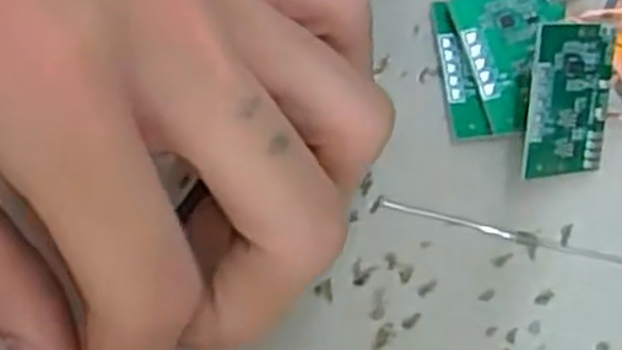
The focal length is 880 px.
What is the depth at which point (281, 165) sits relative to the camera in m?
0.152

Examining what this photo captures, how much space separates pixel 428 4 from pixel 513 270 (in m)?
0.065

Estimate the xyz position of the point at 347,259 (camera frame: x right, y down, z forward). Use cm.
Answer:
(0.8, 1.9, 20.2)

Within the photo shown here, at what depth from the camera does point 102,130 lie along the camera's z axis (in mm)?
133

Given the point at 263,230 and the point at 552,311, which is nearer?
the point at 263,230

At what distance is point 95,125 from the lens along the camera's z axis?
132 mm

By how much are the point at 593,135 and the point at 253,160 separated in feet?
0.291

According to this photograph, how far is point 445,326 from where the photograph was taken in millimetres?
200

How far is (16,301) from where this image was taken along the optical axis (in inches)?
6.59

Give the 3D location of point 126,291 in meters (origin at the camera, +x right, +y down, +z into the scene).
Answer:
(-0.030, 0.019, 0.144)

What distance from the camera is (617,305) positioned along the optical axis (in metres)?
0.201

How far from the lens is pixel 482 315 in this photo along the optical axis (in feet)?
0.658

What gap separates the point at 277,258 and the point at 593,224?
8.5cm

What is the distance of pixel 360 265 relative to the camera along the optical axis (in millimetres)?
202

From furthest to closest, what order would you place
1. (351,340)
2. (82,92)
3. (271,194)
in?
(351,340), (271,194), (82,92)

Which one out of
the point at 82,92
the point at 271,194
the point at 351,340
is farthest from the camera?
the point at 351,340

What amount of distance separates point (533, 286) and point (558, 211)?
0.71 inches

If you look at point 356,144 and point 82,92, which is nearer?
point 82,92

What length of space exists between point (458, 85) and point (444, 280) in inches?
1.77

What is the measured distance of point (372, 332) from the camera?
7.88 inches

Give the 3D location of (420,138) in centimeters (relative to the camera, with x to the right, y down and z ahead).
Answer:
(2.5, -0.9, 20.7)

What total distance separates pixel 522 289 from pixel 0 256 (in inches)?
4.40

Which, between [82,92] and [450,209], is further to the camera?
[450,209]
